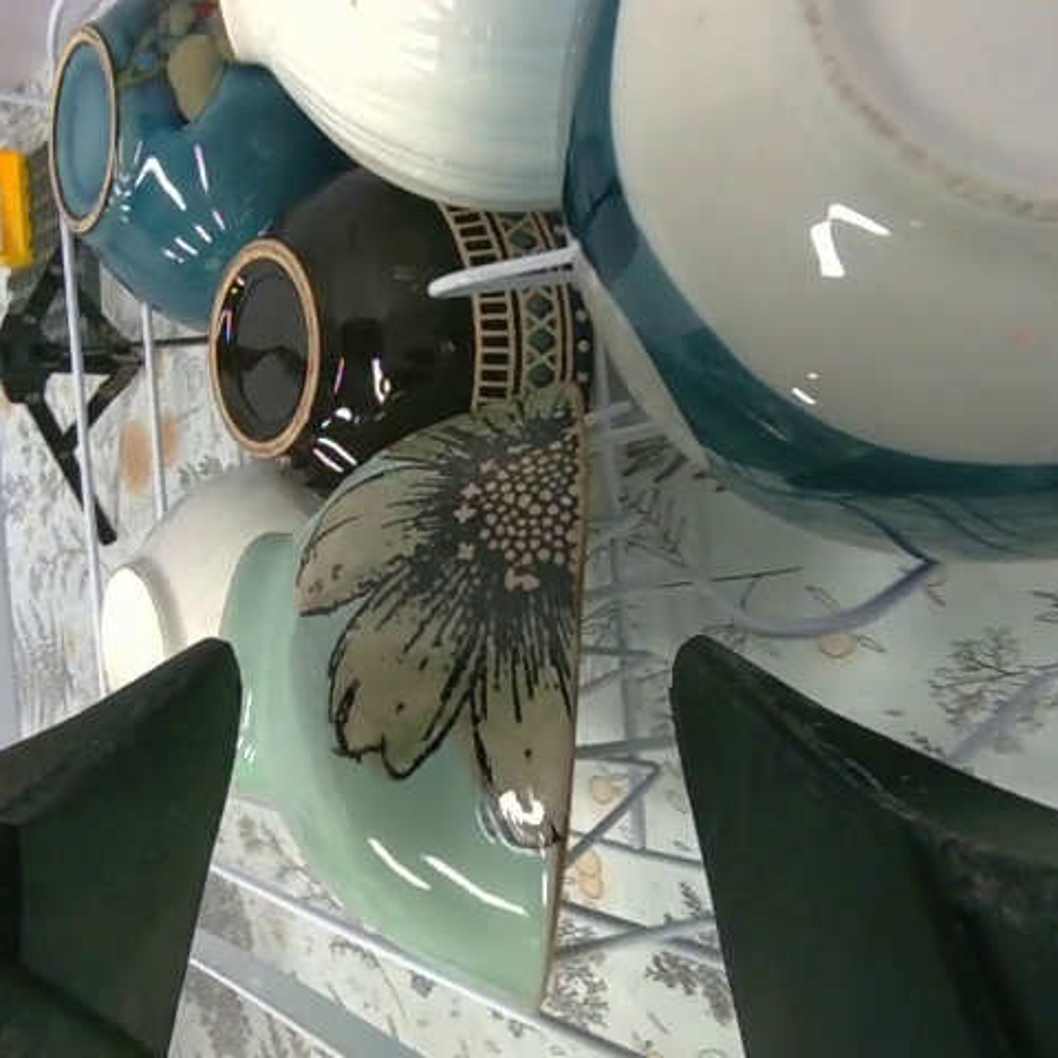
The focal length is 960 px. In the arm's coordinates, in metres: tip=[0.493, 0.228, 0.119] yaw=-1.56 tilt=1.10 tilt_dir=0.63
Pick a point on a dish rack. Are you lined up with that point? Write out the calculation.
Dish rack: at (247, 975)
Spot straight below the gripper: (455, 657)
Error right in the picture ≈ -0.285 m
Error up in the picture ≈ -0.205 m
Picture right, in the arm's axes = (cos(yaw), sin(yaw)) = (cos(-1.56), sin(-1.56)) = (0.011, -1.000)
Picture up, in the arm's axes = (-sin(yaw), cos(yaw)) = (1.000, 0.011)
Move = error right × picture right + error up × picture up = -0.285 × (0.011, -1.000) + (-0.205) × (1.000, 0.011) = (-0.208, 0.283) m
Target = tip + move = (0.493, 0.228) + (-0.208, 0.283) = (0.285, 0.511) m
Length of the move = √((-0.208)² + 0.283²) = 0.351 m
Lined up (within 0.02 m)? 0.351 ≥ 0.02, so no
